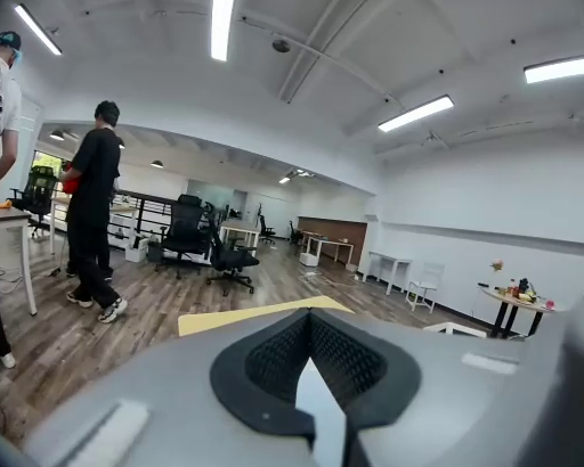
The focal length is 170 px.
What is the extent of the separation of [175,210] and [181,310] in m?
1.680

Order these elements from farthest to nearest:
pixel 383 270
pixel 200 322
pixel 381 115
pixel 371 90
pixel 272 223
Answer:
pixel 272 223, pixel 383 270, pixel 381 115, pixel 371 90, pixel 200 322

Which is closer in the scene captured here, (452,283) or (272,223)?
(452,283)

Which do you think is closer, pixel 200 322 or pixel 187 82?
pixel 200 322

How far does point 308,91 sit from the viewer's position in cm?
258.6

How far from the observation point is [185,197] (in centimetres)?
260.2

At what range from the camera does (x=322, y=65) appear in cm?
191.1

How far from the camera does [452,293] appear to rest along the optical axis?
235.3 cm

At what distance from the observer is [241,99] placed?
9.032 feet

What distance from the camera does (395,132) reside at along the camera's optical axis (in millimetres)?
3021

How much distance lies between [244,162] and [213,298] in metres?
4.679

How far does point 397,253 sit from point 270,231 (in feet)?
13.488

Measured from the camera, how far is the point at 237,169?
17.922 feet

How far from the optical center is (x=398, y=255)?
3.593 metres

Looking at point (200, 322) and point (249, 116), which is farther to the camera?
point (249, 116)

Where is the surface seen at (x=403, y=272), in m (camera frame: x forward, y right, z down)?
(3.404, 2.509, 0.933)

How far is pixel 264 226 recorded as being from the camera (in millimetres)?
5955

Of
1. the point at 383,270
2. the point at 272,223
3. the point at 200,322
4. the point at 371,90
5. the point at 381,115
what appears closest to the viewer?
the point at 200,322

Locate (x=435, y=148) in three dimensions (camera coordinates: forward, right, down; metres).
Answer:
(2.768, 3.117, -1.865)

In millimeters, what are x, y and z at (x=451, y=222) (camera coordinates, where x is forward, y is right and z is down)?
(2456, 2983, -172)

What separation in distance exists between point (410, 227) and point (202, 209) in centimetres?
422.7

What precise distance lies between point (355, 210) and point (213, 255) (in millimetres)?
4801

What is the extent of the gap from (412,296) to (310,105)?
4644 mm
